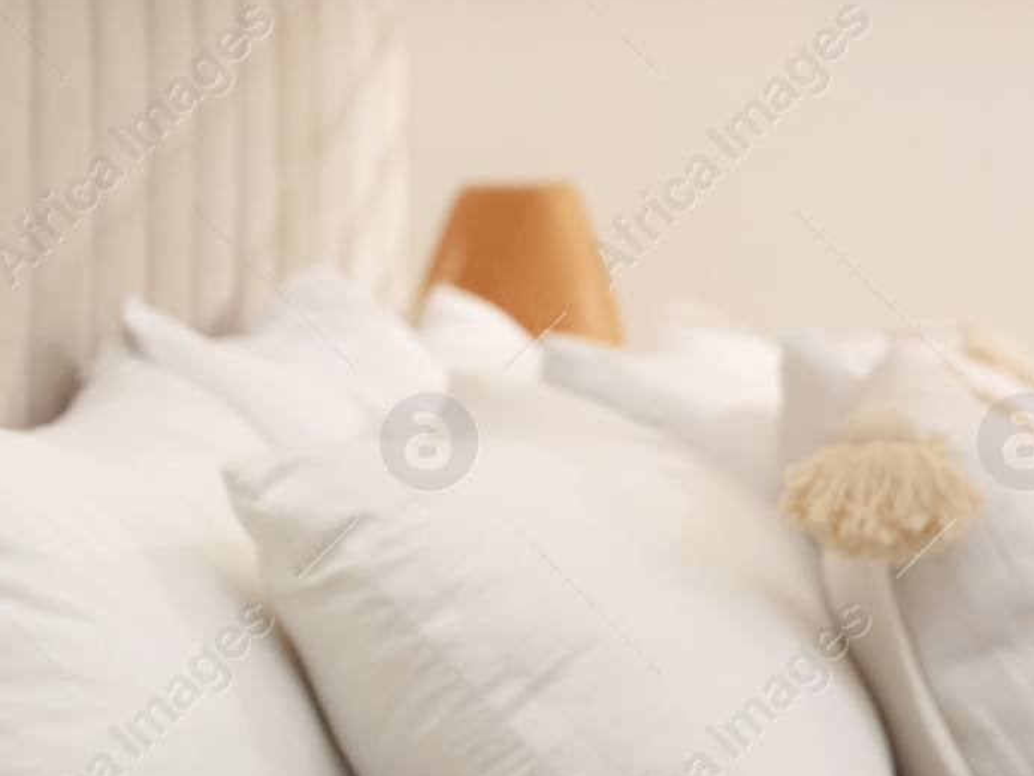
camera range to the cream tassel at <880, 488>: 1.73 metres
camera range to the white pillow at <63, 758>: 1.57 metres
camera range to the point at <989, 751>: 1.76 metres
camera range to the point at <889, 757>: 1.81 metres
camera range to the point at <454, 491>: 1.71 metres
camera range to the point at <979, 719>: 1.76 metres
